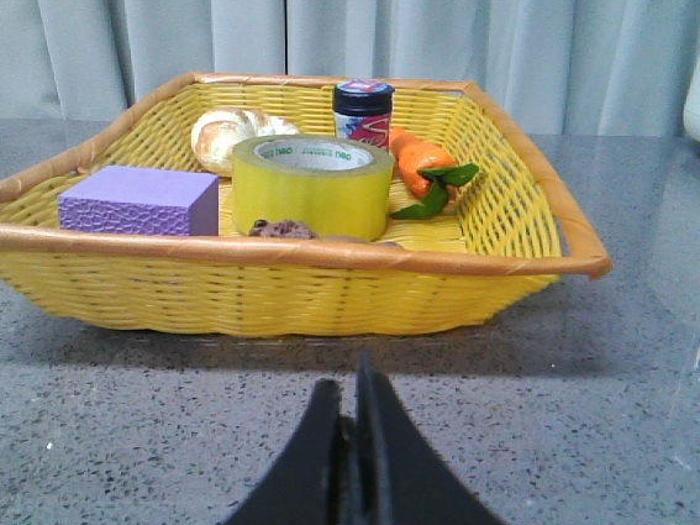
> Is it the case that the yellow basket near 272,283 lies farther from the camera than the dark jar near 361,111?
No
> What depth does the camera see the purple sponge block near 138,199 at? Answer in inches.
Its depth is about 11 inches.
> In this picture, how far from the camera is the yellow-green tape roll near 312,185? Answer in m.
Looks like 0.37 meters.
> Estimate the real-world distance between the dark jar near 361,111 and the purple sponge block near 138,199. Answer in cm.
Roughly 24 centimeters in a straight line.
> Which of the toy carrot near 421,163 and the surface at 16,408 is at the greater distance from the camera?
The toy carrot near 421,163.
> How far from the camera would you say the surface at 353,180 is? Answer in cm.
38 centimeters from the camera.
